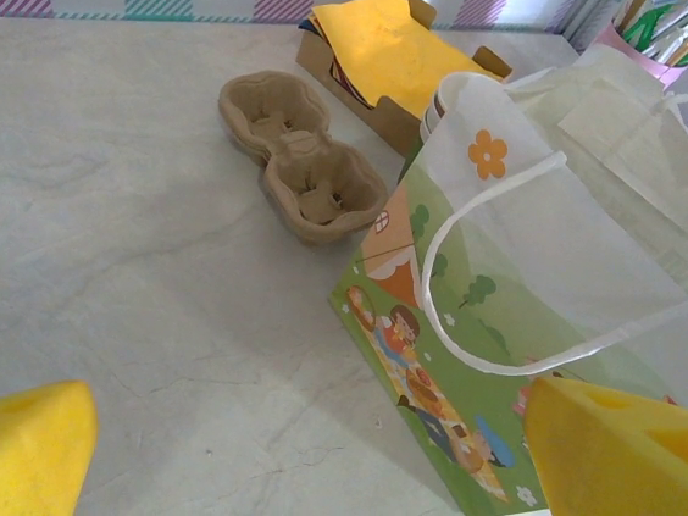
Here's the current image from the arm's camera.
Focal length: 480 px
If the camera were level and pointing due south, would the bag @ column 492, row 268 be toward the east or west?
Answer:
West
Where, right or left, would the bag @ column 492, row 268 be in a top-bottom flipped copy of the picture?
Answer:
Right
